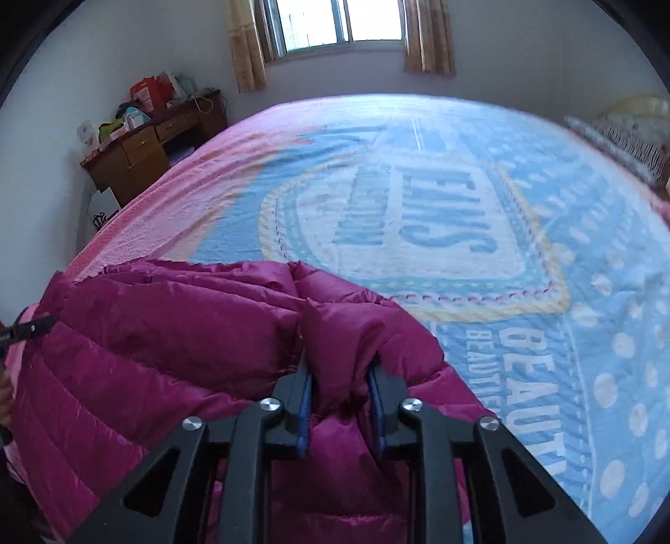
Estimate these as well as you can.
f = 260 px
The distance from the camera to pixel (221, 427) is 68 mm.
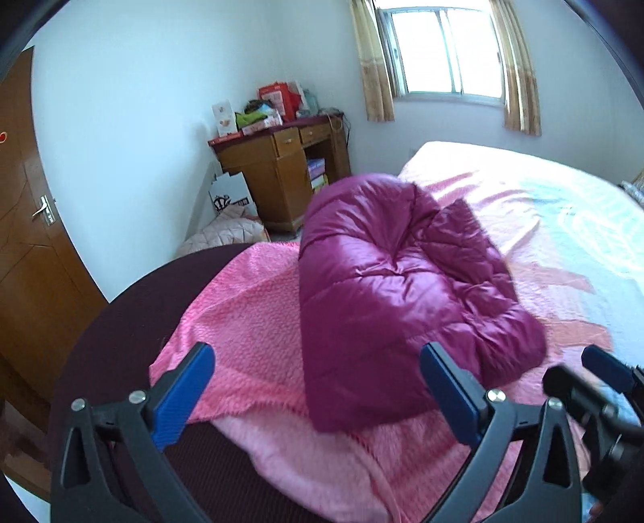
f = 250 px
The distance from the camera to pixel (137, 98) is 879 mm.
